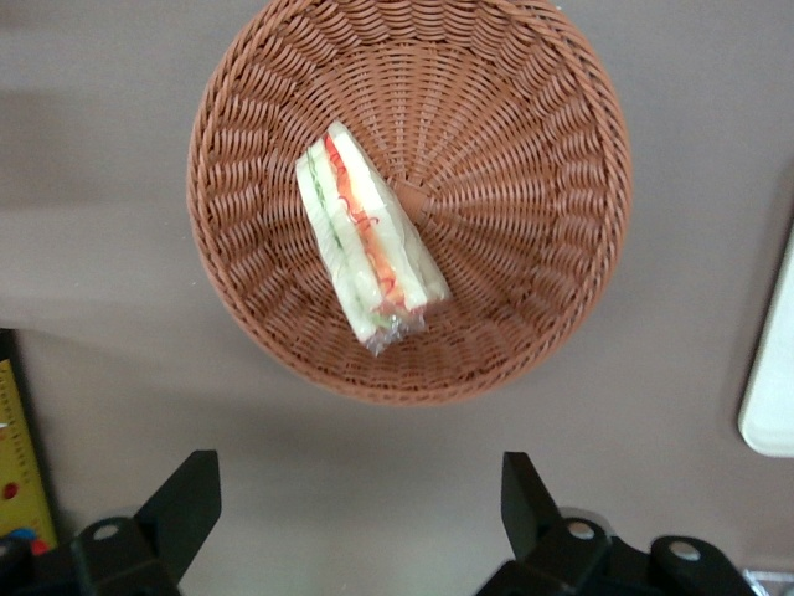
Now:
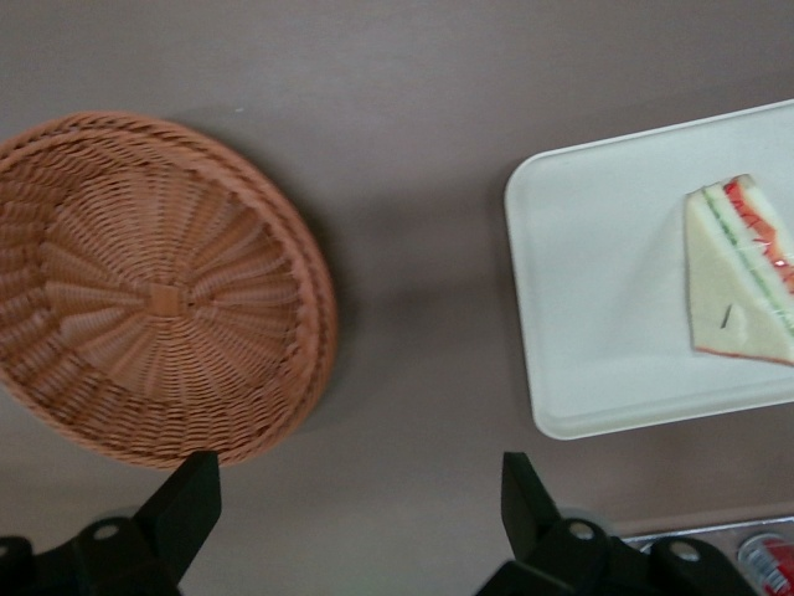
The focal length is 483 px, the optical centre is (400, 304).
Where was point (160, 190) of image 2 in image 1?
[446, 75]
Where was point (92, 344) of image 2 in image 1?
[294, 237]
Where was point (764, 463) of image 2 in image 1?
out of view
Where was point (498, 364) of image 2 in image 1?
[721, 357]
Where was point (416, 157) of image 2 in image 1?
[731, 106]
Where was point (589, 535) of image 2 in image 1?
on the gripper
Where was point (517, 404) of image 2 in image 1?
[724, 405]
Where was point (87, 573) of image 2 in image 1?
on the gripper
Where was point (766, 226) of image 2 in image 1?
out of view
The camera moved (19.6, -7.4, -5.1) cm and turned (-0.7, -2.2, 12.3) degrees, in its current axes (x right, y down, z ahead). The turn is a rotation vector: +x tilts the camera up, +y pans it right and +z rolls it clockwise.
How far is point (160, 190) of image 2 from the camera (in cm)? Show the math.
In image 1: (446, 75)
Lens distortion: small
With the camera's turn undone = (446, 75) rotated by (0.7, 2.2, -12.3) degrees = (414, 61)
Shift in x = 414 - 160 = 254 px
Pixels from centre = 414 - 400 = 14 px
Depth = (focal length * move right - pixels from centre * move ahead) / shift = (483 * 19.6 - 14 * (-5.1)) / 254 = (9466.8 - (-71.4)) / 254 = 9538.2 / 254 = 37.6 cm
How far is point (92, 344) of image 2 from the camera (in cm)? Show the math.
In image 1: (294, 237)
Lens distortion: small
With the camera's turn undone = (294, 237) rotated by (0.7, 2.2, -12.3) degrees = (301, 254)
Shift in x = 301 - 92 = 209 px
Pixels from centre = 301 - 400 = -99 px
Depth = (focal length * move right - pixels from centre * move ahead) / shift = (483 * 19.6 - (-99) * (-5.1)) / 209 = (9466.8 - 504.9) / 209 = 8961.9 / 209 = 42.9 cm
